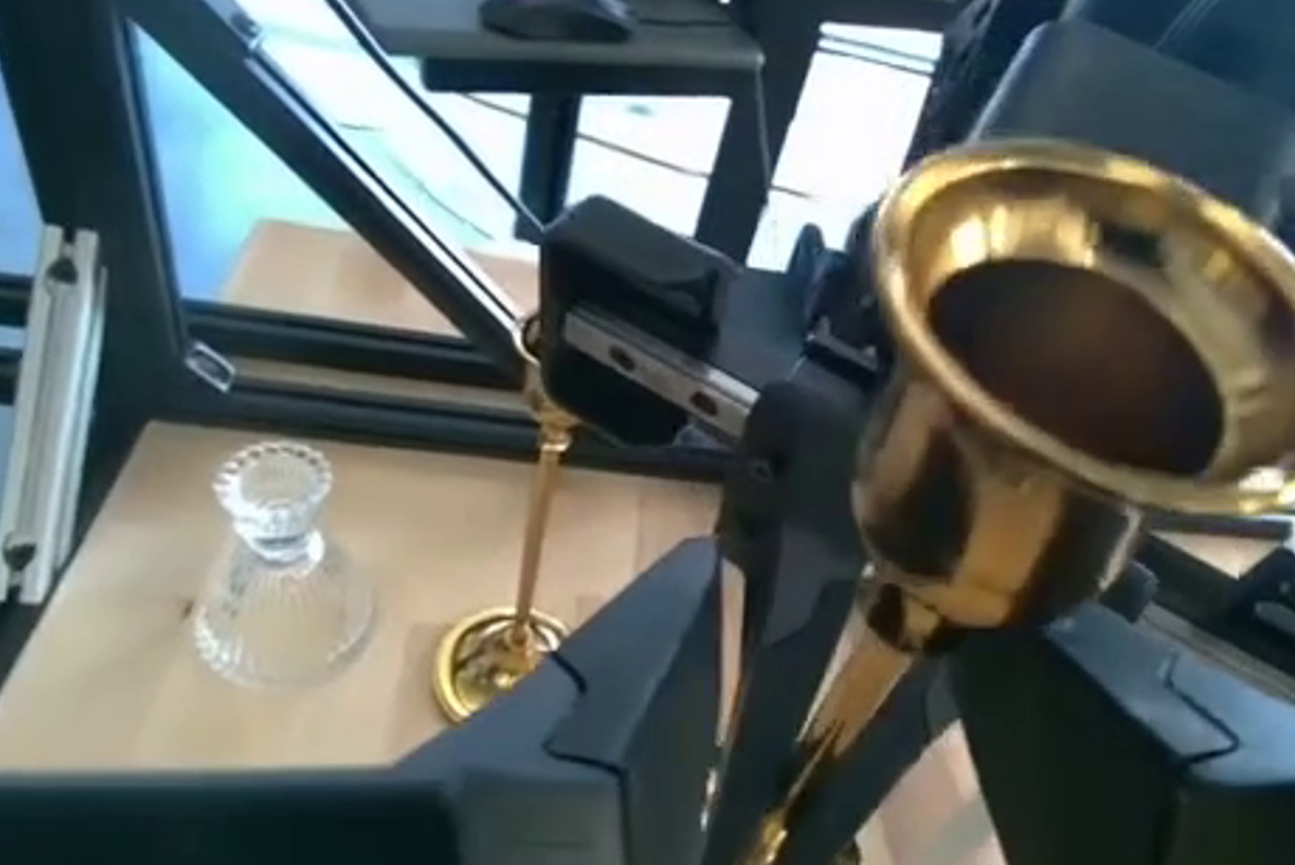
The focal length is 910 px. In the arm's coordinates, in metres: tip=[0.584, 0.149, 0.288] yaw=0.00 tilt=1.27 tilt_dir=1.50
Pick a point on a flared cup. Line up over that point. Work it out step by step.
Flared cup: pixel (1113, 331)
Going straight down, the gripper lands at: (847, 569)
Error right in the image ≈ 0.012 m
Error up in the image ≈ -0.006 m, after correcting for the viewing angle (in raw pixels, the point is above the landing spot)
Image right, in the arm's axes = (cos(yaw), sin(yaw)) = (cos(0.00), sin(0.00)) = (1.000, 0.000)
Image up, in the arm's axes = (-sin(yaw), cos(yaw)) = (0.000, 1.000)
Move = error right × image right + error up × image up = 0.012 × (1.000, 0.000) + (-0.006) × (0.000, 1.000) = (0.012, -0.006) m
New position = tip + move = (0.584, 0.149) + (0.012, -0.006) = (0.596, 0.143) m
Distance to move = √(0.012² + (-0.006)²) = 0.013 m
Lined up already (within 0.02 m)? 0.013 < 0.02, so yes
